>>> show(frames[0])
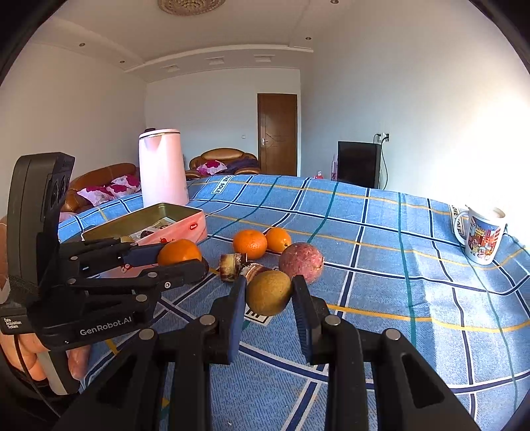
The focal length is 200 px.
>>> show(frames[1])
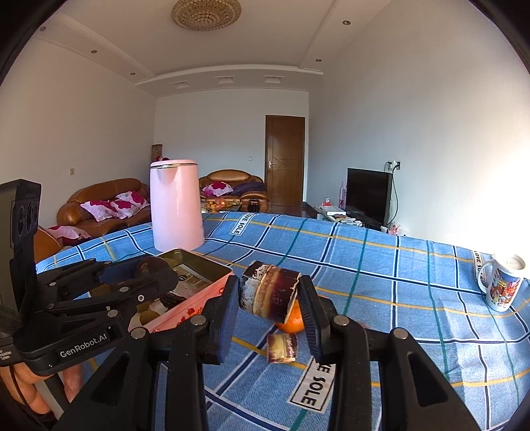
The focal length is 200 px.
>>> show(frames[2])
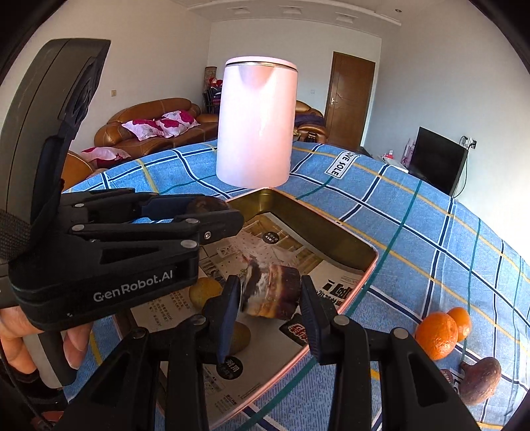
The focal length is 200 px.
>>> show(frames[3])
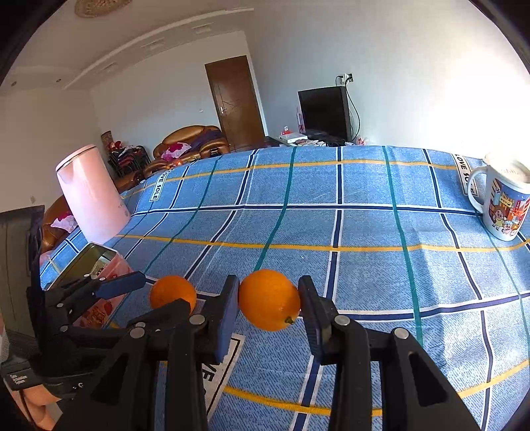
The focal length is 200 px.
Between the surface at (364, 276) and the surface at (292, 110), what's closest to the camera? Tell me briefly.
The surface at (364, 276), I think.

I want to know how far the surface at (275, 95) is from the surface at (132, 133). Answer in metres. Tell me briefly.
Estimated: 3.02 m.

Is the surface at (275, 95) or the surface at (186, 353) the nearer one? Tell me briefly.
Should be the surface at (186, 353).

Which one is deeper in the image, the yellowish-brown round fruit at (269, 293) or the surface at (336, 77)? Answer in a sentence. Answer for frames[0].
The surface at (336, 77) is further away.

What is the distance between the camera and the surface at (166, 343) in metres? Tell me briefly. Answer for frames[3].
Roughly 0.06 m from the viewpoint.

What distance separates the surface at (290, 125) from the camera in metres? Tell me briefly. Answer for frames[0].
4.19 m or so.

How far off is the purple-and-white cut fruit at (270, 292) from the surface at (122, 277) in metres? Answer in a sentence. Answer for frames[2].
My estimate is 0.08 m.

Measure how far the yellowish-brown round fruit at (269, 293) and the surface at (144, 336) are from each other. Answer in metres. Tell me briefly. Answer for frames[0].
About 0.07 m.

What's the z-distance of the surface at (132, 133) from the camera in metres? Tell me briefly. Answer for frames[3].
3.28 m or so.

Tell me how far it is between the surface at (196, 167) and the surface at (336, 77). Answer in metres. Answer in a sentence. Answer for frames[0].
The distance is about 2.95 m.

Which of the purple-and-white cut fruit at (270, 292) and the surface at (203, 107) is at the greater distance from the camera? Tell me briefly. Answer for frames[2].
The surface at (203, 107), I'd say.

